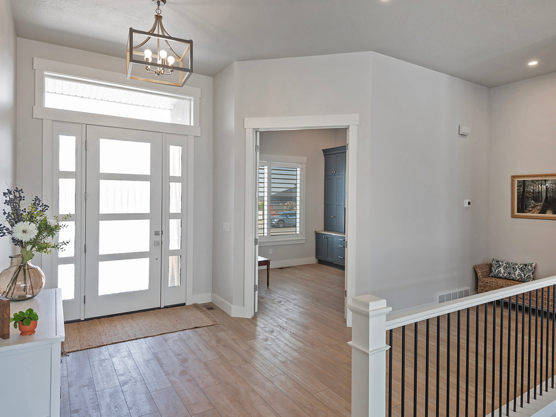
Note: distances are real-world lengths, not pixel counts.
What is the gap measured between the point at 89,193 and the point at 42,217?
1574 millimetres

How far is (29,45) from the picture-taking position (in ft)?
12.9

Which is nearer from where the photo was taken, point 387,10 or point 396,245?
point 387,10

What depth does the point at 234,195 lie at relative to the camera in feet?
14.5

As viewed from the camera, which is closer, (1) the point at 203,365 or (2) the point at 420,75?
(1) the point at 203,365

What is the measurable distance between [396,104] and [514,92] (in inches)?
83.4

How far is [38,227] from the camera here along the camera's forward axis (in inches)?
103

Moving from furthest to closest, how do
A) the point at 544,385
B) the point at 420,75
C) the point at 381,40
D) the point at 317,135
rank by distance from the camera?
the point at 317,135
the point at 420,75
the point at 381,40
the point at 544,385

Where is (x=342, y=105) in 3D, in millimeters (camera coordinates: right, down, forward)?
(725, -1159, 4099)

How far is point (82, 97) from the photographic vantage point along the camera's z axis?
4.23 metres

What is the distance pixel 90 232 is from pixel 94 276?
514mm

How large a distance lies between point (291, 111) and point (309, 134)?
143 inches

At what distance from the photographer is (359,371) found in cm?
171

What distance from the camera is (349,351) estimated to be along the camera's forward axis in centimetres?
339

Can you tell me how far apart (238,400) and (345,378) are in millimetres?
868

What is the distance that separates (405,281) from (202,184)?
2.86 metres

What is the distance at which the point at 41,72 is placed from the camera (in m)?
3.97

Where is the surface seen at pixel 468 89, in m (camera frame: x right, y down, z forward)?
(2.65, -1.66, 5.01)

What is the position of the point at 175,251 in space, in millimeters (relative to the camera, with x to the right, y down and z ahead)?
(-1309, 547, 4744)

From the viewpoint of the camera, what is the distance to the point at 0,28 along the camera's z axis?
105 inches

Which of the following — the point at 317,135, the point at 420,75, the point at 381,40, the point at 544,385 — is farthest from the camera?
the point at 317,135

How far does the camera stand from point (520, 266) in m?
4.89

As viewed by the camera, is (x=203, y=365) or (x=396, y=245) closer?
(x=203, y=365)
